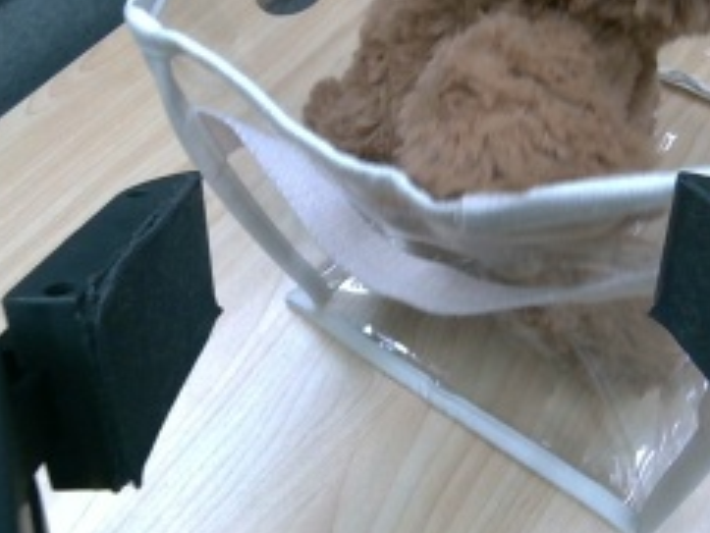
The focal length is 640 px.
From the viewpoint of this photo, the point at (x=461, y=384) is 313 millimetres away.
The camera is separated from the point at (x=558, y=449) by 292 millimetres.
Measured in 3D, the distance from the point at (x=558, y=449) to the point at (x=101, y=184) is 309 millimetres.
